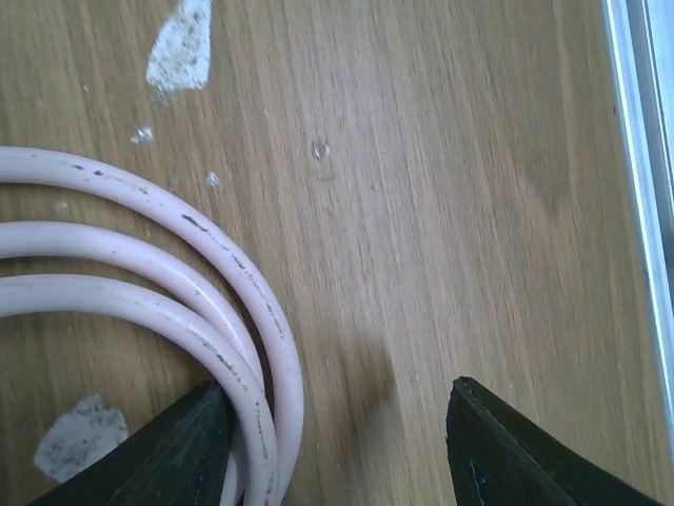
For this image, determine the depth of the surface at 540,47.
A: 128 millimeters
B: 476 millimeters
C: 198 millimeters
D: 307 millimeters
A
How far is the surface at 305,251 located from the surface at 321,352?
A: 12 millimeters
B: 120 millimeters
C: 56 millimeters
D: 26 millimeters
D
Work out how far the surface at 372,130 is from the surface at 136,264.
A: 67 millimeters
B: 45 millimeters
A
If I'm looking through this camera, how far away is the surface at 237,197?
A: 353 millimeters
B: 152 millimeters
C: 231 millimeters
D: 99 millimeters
D
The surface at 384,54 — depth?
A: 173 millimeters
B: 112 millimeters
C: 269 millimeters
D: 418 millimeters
B
